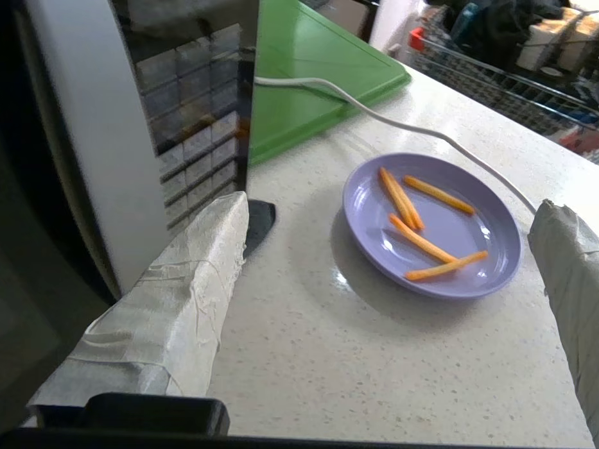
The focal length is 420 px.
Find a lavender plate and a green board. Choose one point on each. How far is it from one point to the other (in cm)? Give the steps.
Lavender plate: at (461, 233), depth: about 47.8 cm
Green board: at (307, 49), depth: about 62.5 cm
Difference in the image plane: about 33.7 cm
Depth difference = 62.5 - 47.8 = 14.7 cm
Straight-line distance = sqrt(difference in the image plane^2 + depth difference^2) = sqrt(33.7^2 + 14.7^2) = 36.8 cm
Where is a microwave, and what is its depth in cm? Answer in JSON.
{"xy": [96, 87], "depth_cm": 14.2}
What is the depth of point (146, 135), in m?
0.172
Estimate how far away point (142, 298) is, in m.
0.084
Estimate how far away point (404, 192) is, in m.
0.499
